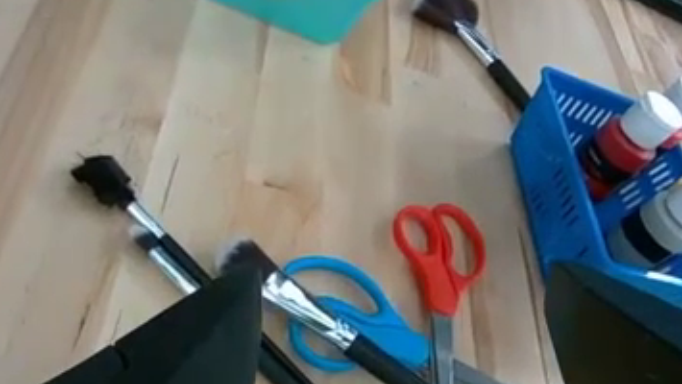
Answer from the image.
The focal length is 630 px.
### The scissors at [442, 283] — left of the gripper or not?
No.

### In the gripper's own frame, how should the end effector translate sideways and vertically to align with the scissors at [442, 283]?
Right 3.1 cm / down 10.3 cm.

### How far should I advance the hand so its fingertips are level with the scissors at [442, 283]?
About 19.3 cm.

